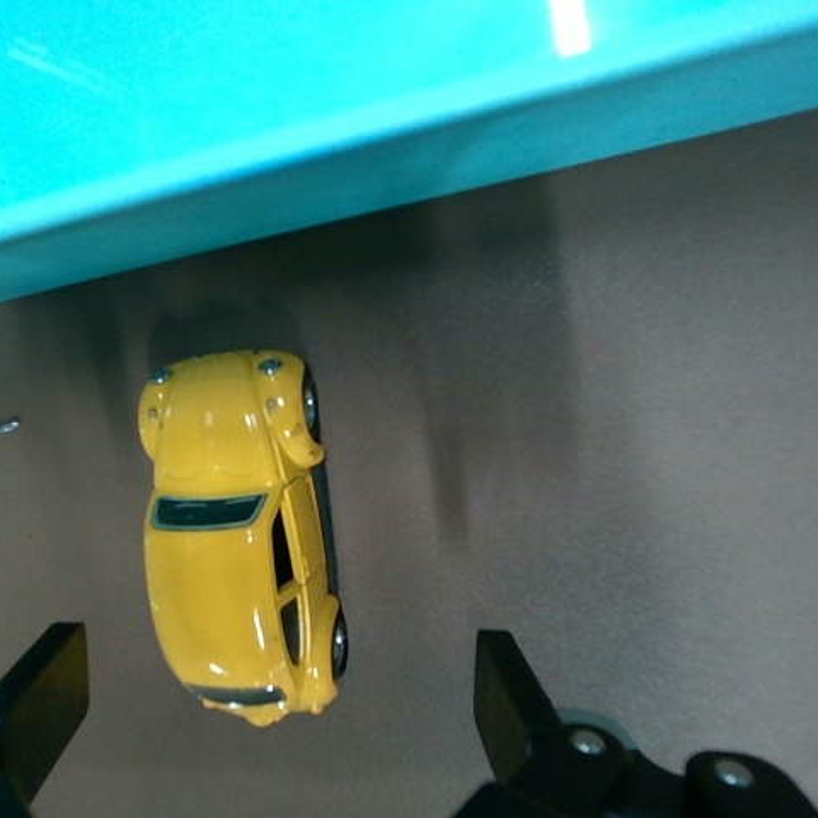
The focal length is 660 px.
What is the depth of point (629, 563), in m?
0.175
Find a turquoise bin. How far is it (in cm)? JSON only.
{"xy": [200, 101], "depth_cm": 18.1}
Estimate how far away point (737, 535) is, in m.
0.167
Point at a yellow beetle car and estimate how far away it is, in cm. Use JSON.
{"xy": [239, 546], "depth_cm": 16.0}
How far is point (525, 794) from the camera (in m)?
0.086
